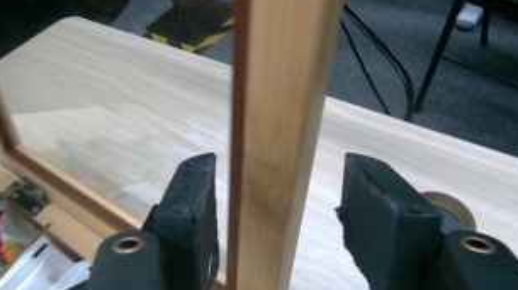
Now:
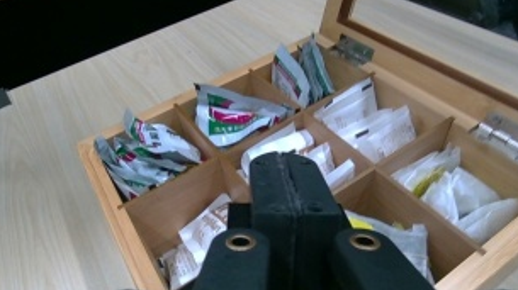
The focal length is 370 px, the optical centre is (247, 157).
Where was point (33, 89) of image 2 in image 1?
out of view
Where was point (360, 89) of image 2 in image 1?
[31, 257]
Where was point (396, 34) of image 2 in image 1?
[64, 167]
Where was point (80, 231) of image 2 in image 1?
out of view
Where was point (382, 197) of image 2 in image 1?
out of view
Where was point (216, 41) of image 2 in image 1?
out of view
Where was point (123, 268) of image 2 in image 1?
out of view
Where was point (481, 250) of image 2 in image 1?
out of view
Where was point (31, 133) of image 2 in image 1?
out of view
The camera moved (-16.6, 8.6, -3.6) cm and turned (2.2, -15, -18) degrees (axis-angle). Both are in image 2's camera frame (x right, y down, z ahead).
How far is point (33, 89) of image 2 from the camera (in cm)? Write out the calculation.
In image 1: out of view, so can't triangulate
Depth by eye ≈ 47.3 cm
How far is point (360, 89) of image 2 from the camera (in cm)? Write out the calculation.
In image 1: (31, 257)
Lens distortion: small
With the camera's turn undone = (31, 257) rotated by (-2.2, 15, 18) degrees = (124, 210)
Disparity in x = 124 - 360 = -236 px
Pixels from centre = 124 - 247 = -123 px
Depth = (focal length × move right - pixels from centre × move ahead) / disparity = (370 × (-16.6) - (-123) × (-3.6)) / (-236) = (-6142 - 442.8) / (-236) = -6584.8 / (-236) = 27.9 cm
